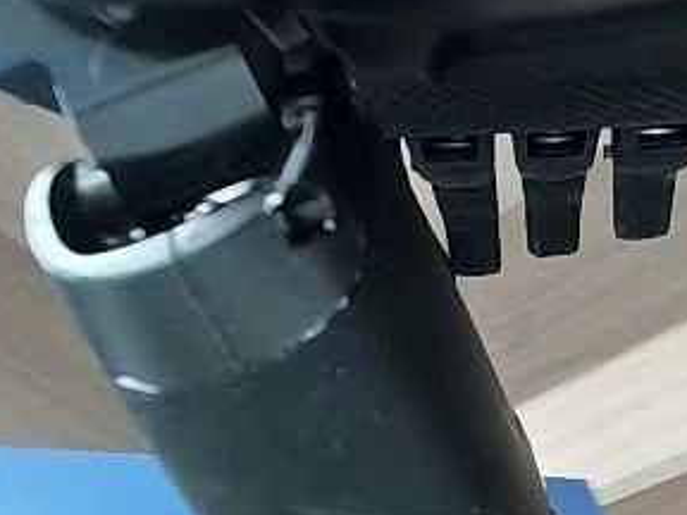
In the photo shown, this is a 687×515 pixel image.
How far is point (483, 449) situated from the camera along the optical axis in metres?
0.066

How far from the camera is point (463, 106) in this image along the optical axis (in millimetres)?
69

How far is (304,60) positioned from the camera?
60mm

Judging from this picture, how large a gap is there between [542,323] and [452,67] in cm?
40.8

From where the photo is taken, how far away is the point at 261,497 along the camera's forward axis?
64mm

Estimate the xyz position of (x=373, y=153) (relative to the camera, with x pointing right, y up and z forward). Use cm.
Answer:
(0.3, 0.9, 6.2)

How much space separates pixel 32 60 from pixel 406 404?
39 millimetres

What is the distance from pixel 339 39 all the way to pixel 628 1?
0.072ft

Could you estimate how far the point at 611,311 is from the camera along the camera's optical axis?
1.327 ft

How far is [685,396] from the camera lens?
32.6 centimetres

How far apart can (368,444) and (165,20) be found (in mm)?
37

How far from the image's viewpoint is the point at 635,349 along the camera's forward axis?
1.224ft

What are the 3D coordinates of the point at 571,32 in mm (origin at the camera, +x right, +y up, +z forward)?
(17, 17, 54)

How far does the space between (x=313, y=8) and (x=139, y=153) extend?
0.058ft

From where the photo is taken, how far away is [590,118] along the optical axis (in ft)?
0.241

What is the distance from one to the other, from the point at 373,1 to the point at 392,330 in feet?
0.083

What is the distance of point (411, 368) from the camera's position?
61mm

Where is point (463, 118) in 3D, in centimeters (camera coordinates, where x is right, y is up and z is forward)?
(1.2, 1.4, 7.2)
